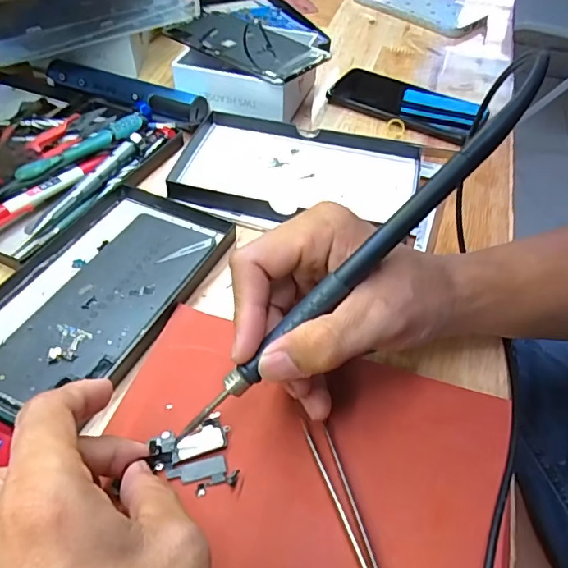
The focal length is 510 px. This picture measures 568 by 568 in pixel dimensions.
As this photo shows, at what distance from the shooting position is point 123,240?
349 mm

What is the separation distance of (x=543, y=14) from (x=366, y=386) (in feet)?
4.33

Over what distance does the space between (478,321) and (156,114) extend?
308 mm

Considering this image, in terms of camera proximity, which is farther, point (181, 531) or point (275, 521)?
point (275, 521)

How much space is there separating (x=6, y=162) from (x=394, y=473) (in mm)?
329

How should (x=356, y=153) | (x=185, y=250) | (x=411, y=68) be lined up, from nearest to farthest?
1. (x=185, y=250)
2. (x=356, y=153)
3. (x=411, y=68)

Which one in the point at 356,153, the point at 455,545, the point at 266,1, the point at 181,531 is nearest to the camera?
the point at 181,531

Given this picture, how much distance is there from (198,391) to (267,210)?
0.14 metres

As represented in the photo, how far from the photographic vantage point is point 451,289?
0.832 ft

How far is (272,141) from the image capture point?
1.399ft

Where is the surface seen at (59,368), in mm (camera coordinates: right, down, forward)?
(-124, 47, 280)

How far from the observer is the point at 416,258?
249mm

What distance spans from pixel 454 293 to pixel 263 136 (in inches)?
9.34

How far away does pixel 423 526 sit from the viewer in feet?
0.76

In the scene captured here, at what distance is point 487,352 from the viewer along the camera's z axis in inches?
11.82

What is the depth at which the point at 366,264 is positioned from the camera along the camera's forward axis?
22.5 cm

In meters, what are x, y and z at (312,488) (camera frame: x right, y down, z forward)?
(0.013, 0.096, 0.239)

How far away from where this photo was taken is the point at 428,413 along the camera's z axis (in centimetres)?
26.4

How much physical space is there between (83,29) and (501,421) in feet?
1.46

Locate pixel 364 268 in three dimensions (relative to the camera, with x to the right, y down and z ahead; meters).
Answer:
(0.036, -0.007, 0.226)

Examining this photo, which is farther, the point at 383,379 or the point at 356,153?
the point at 356,153

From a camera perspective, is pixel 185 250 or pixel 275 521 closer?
pixel 275 521

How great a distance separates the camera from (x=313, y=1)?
2.081ft
